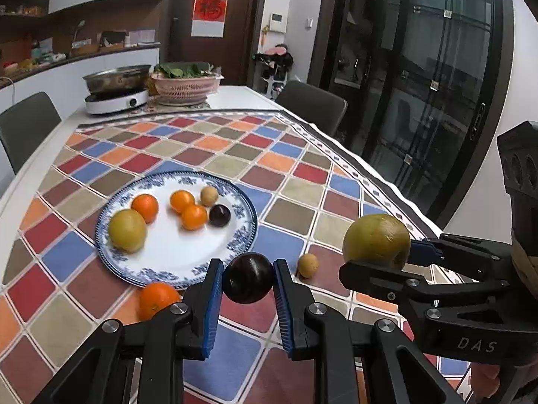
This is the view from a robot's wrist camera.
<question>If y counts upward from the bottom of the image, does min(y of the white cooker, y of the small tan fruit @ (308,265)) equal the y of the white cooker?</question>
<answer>no</answer>
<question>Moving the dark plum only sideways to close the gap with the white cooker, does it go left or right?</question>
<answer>left</answer>
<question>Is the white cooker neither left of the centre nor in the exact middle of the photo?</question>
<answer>no</answer>
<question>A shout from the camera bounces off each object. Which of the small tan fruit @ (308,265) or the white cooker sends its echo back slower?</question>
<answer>the white cooker</answer>
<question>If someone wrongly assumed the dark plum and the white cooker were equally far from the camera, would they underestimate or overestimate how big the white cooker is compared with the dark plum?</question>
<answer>underestimate</answer>
